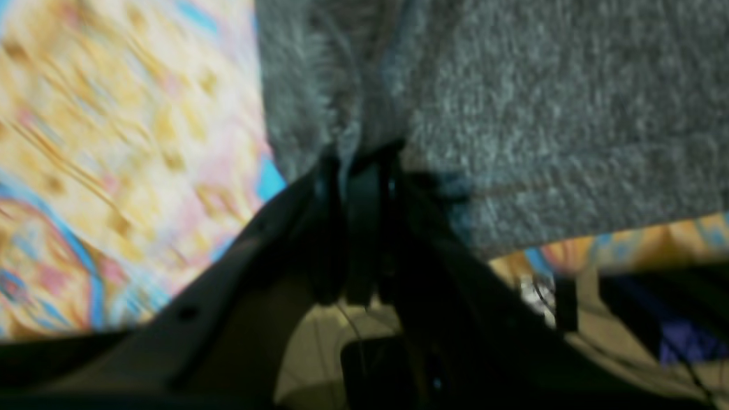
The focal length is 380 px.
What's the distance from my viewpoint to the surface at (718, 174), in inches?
4.2 in
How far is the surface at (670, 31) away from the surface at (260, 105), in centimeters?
12.5 cm
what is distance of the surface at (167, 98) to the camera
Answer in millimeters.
138 mm
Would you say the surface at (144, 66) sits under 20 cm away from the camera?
yes
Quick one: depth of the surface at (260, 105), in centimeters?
13.3 cm
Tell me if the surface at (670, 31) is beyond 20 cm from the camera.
no
